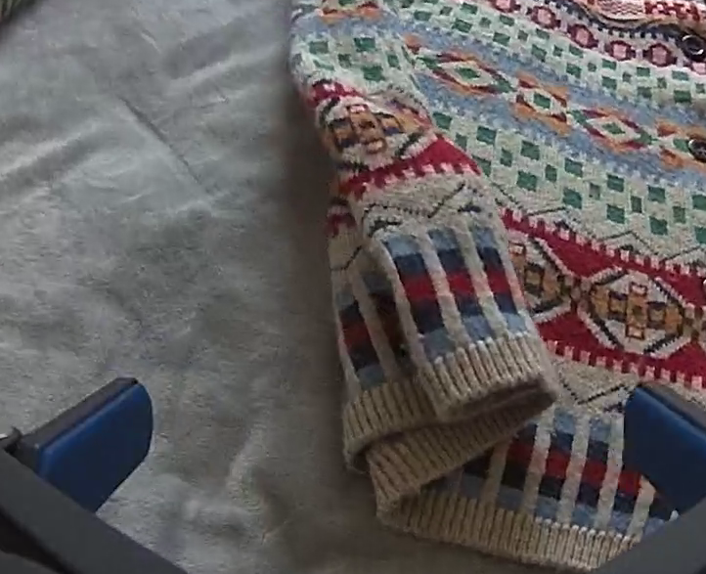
- the surface at (13,380) z distance from camera: 7.9 inches.
- nearest to cam (the surface at (83,342)|the surface at (619,226)): The surface at (83,342).
- depth of the surface at (414,12): 12.4 inches.
- closer to viewer the surface at (271,127) vs the surface at (154,507): The surface at (154,507).
